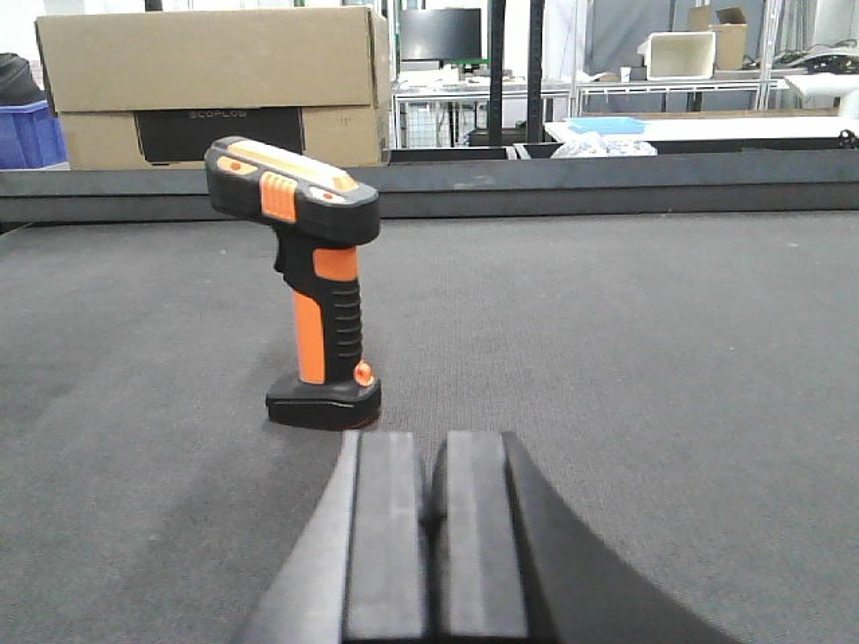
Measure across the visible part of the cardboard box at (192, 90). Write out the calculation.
Physical size ≈ 48.9 cm
Opposite edges: (50, 94), (390, 85)
Size in the image = √((390 − 50)² + (94 − 85)²) = 340 px
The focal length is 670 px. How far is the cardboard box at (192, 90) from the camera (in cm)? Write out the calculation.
Depth = focal length × physical size / size in the image = 670 × 48.9 / 340 = 96.4 cm
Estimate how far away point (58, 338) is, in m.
0.603
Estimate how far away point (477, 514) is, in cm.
9.2
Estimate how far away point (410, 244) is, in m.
0.860
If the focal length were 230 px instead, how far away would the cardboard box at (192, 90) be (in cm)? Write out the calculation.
Depth = focal length × physical size / size in the image = 230 × 48.9 / 340 = 33.1 cm
